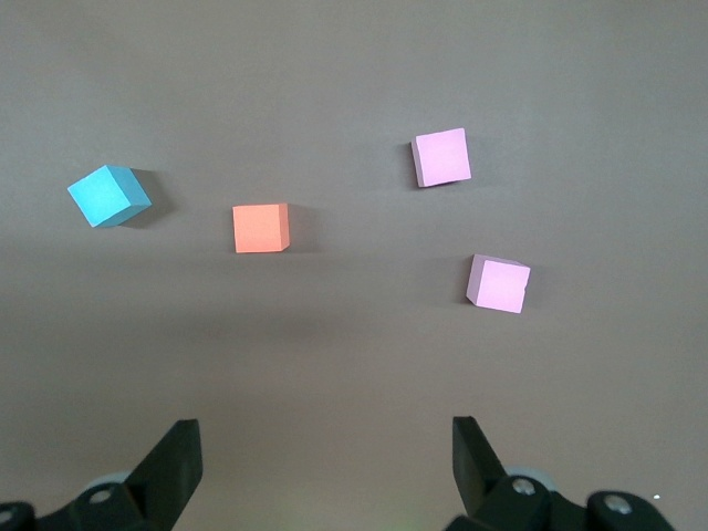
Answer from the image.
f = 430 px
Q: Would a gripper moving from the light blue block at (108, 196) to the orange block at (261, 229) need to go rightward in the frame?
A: Yes
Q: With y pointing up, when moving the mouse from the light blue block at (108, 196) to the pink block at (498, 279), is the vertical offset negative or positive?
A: Negative
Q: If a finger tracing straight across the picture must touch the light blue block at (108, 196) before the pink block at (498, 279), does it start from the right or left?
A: Left
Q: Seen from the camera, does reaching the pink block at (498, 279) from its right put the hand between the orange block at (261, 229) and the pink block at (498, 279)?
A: No
